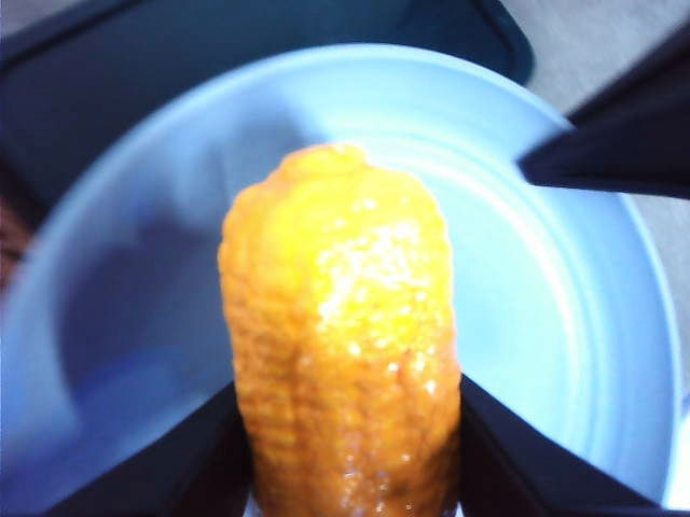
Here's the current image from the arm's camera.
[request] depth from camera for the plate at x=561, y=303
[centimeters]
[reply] ~19 centimeters
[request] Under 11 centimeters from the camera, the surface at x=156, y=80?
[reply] No
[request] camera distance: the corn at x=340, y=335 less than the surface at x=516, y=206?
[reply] Yes
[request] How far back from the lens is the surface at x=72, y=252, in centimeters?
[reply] ~13 centimeters
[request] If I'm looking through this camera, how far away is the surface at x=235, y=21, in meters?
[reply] ~0.26 meters
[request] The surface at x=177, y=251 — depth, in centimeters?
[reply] ~17 centimeters
